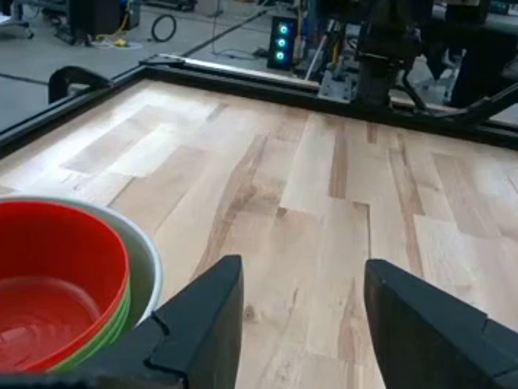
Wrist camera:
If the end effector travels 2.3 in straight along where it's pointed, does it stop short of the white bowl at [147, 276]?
yes
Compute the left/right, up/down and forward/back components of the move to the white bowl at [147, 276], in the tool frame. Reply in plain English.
The fingertips will meet the white bowl at [147, 276] after a gripper-frame move of 2.6 in to the left, 2.3 in down and 4.1 in forward.
